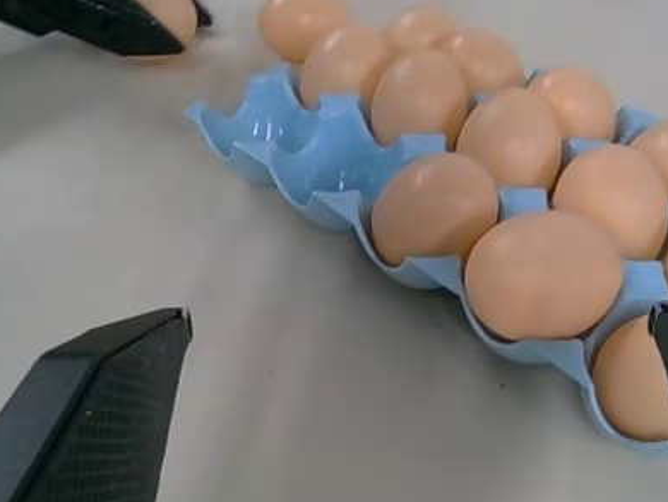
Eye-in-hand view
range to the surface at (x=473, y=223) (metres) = 0.223
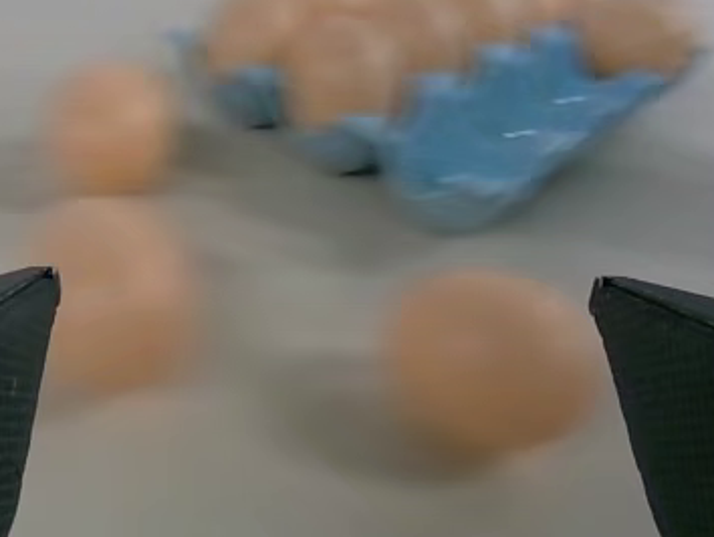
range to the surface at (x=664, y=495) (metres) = 0.089
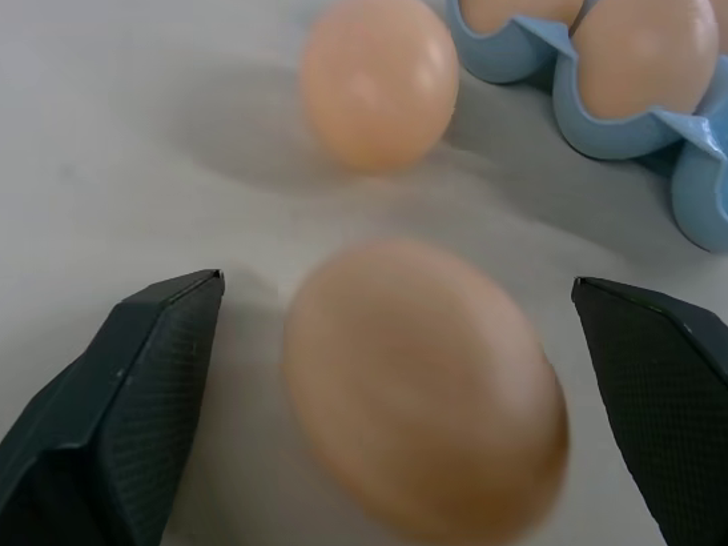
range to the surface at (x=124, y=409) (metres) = 0.061
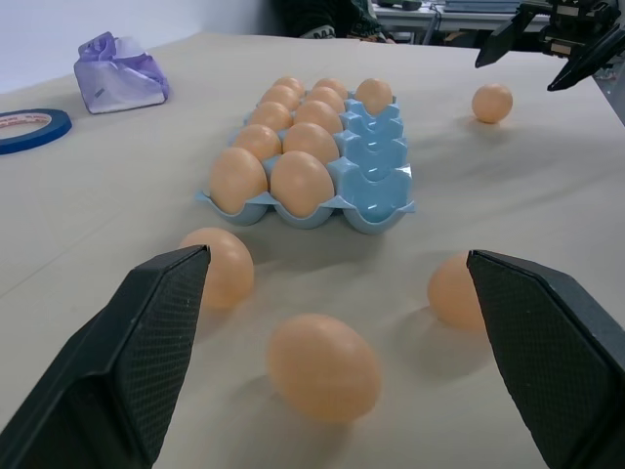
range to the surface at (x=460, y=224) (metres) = 0.259
